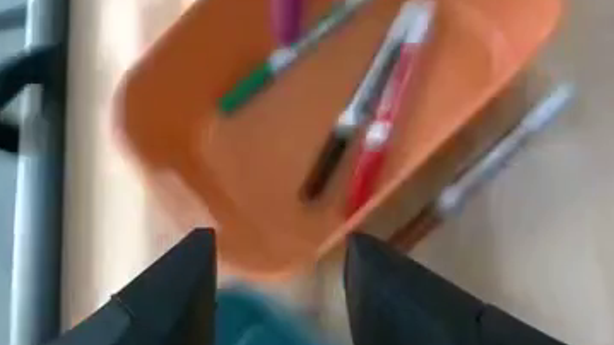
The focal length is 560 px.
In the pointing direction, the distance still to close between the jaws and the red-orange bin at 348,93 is 24 cm.
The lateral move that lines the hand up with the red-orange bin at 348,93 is 6 cm to the right.
